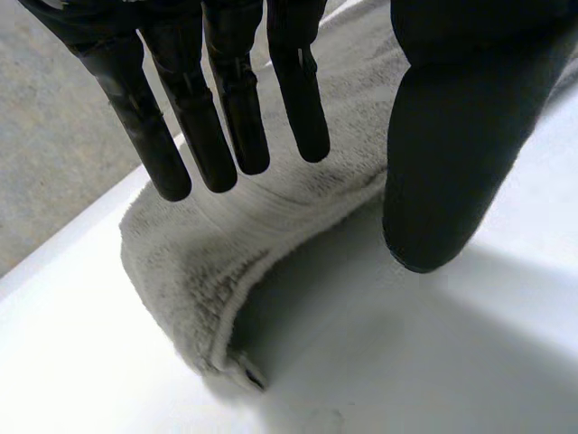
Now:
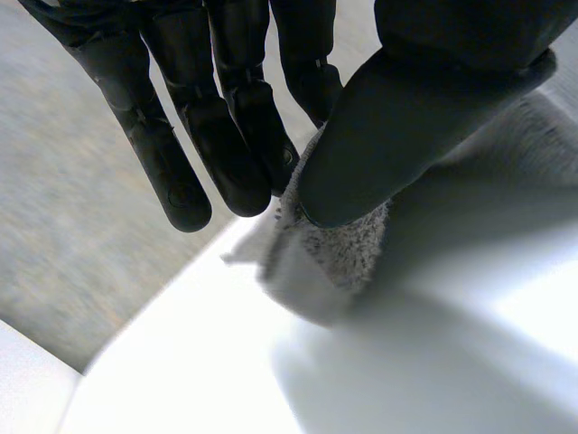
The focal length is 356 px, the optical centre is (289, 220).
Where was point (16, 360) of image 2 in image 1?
out of view
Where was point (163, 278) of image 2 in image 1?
[59, 219]
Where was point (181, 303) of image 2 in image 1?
[70, 241]
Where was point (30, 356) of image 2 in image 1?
out of view
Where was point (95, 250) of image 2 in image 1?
out of view
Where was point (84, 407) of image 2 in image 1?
out of view
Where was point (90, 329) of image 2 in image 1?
out of view
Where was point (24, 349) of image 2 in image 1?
out of view
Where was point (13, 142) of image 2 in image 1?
out of view
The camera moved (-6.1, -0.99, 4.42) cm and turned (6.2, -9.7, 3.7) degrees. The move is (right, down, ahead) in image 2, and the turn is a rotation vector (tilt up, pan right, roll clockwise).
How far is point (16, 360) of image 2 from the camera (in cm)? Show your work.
In image 1: out of view, so can't triangulate
Depth by eye ≈ 44.0 cm
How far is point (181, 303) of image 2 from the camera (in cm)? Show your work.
In image 1: (70, 241)
Lens distortion: small
Corrected for the turn = (70, 241) rotated by (-6.2, 9.7, -3.7) degrees = (146, 288)
Disparity in x = 146 - 181 = -35 px
Pixels from centre = 146 - 289 = -143 px
Depth = (focal length * move right - pixels from centre * move ahead) / disparity = (356 * (-6.1) - (-143) * 4.42) / (-35) = (-2171.6 - (-632.06)) / (-35) = -1539.54 / (-35) = 44.0 cm
